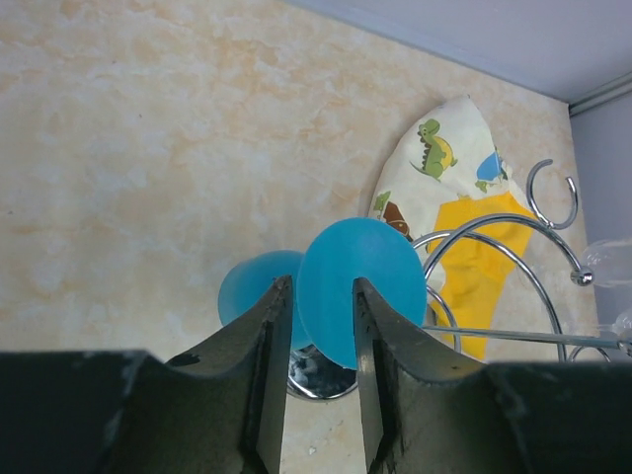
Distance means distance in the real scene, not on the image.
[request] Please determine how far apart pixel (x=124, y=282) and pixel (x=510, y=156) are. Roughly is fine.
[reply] ~24 inches
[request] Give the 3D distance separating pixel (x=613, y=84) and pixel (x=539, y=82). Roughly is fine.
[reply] ~6 inches
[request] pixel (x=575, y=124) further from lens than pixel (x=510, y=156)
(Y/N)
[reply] Y
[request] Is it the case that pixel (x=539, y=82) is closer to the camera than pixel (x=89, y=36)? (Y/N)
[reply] N
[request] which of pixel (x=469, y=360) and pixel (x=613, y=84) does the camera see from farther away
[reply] pixel (x=613, y=84)
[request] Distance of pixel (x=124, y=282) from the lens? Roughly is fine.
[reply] ~14 inches
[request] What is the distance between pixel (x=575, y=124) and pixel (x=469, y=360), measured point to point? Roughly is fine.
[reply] ~37 inches
